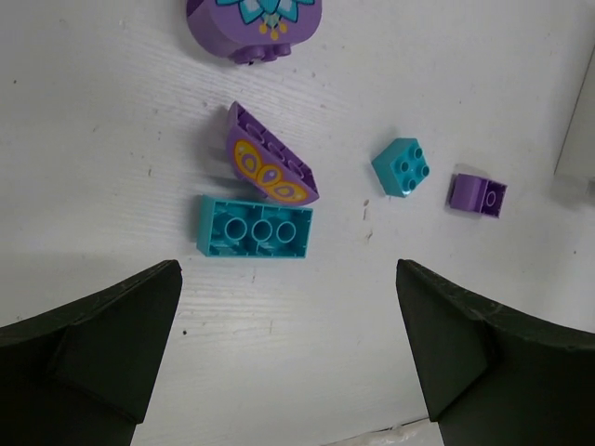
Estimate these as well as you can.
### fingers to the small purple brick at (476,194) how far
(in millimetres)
Roughly 230 mm

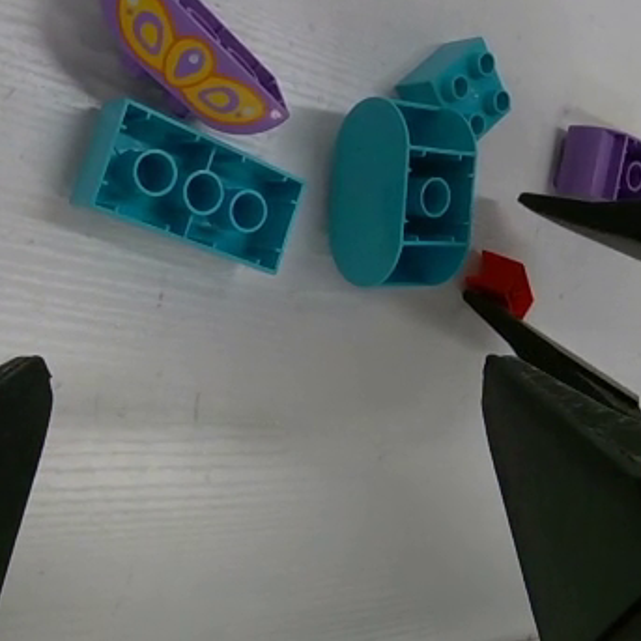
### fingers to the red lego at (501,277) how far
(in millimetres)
Roughly 186 mm

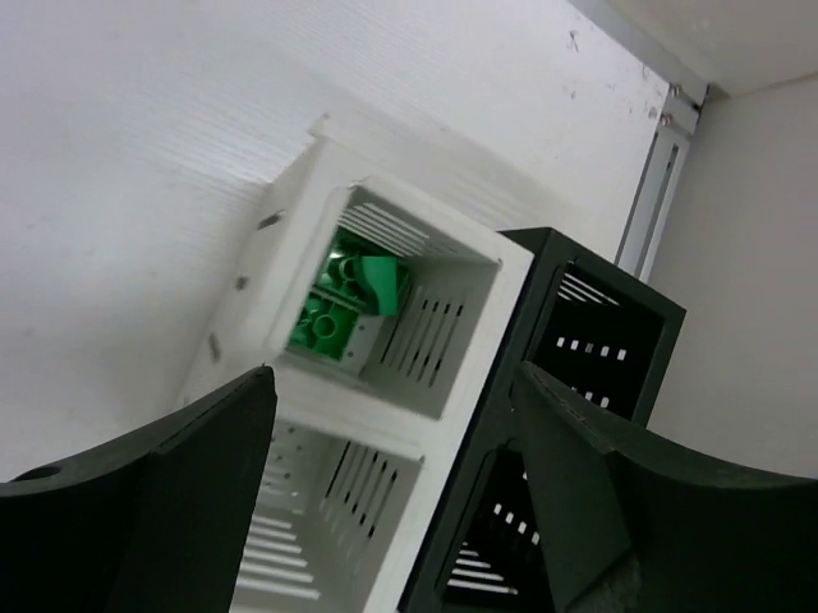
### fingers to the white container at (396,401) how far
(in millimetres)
Roughly 78 mm

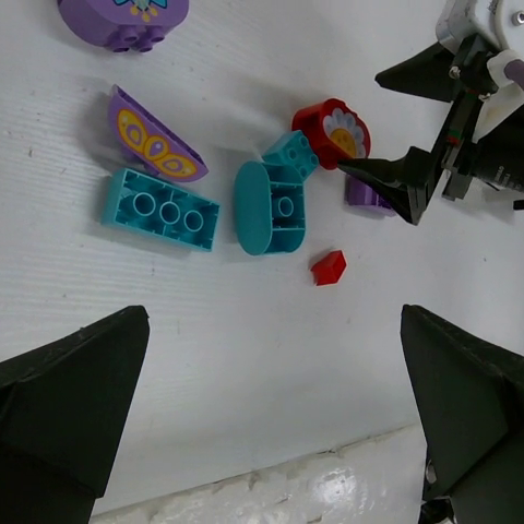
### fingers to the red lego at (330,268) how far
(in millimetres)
Roughly 204 mm

